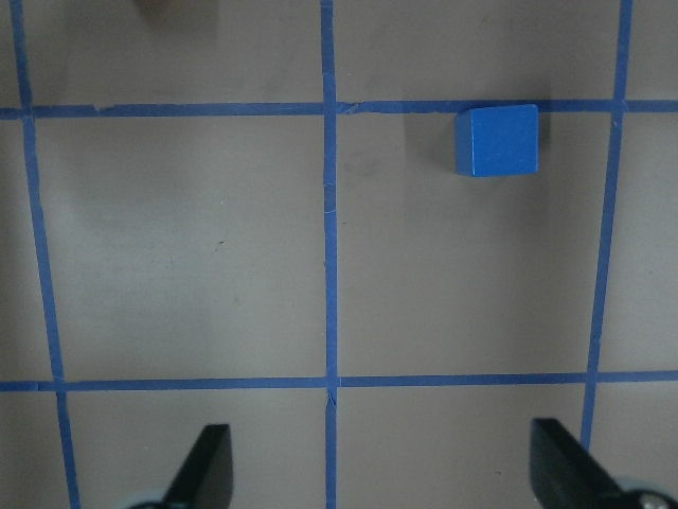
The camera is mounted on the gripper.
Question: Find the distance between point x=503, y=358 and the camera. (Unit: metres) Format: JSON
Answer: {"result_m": 0.446}

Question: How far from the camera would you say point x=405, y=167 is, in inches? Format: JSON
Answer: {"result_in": 16.2}

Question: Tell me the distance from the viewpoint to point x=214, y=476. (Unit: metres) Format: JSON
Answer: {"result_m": 0.126}

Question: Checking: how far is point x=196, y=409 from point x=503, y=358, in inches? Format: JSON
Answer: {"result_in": 11.2}

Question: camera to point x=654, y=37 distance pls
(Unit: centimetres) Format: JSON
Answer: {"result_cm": 39.5}

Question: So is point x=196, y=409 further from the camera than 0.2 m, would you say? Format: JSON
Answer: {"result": true}

